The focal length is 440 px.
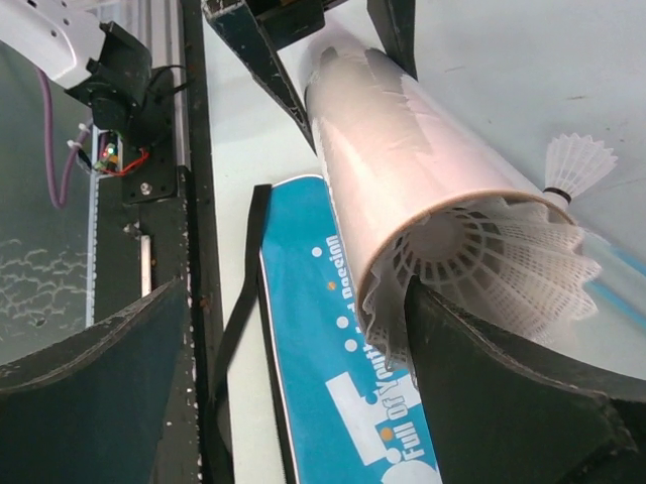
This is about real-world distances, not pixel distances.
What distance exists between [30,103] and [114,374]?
2.241 ft

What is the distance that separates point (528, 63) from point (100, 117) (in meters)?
0.499

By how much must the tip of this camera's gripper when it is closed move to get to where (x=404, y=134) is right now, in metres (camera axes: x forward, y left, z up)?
(0.002, -0.038, 0.054)

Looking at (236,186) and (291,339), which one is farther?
(236,186)

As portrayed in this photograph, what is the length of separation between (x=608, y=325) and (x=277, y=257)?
0.330 metres

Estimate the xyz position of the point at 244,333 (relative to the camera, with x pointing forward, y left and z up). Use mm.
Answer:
(464, 85, -98)

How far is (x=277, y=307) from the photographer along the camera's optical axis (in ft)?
1.480

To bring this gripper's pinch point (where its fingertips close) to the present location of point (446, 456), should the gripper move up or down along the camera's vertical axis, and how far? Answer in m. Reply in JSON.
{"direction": "down", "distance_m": 0.037}

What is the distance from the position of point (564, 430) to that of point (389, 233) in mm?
61

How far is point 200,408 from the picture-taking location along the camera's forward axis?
0.446 m

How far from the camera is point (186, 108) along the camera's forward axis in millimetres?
575

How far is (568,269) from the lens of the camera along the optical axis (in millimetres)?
126

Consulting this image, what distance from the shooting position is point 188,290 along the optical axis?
485mm

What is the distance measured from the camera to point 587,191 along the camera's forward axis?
474mm

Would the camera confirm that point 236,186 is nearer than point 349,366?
No

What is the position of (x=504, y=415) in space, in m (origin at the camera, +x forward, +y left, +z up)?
(0.080, -0.033, -0.032)

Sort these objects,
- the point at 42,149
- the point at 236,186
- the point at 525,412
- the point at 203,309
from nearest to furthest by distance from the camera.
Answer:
the point at 525,412 → the point at 203,309 → the point at 236,186 → the point at 42,149

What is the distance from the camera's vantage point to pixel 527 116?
20.05 inches

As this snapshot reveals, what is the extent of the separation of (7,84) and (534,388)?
79.6 centimetres

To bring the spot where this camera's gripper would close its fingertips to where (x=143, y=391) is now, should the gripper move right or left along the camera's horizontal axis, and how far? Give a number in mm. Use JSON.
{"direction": "left", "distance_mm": 35}

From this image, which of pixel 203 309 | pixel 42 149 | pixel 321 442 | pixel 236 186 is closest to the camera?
pixel 321 442

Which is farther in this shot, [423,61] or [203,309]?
[423,61]

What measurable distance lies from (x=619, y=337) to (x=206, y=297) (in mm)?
419

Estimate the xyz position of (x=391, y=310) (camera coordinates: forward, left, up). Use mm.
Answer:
(142, -22, -22)

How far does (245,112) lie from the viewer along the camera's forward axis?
55.6cm

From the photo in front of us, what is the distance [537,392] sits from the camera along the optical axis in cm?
7.1

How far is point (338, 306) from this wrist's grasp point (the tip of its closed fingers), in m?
0.301
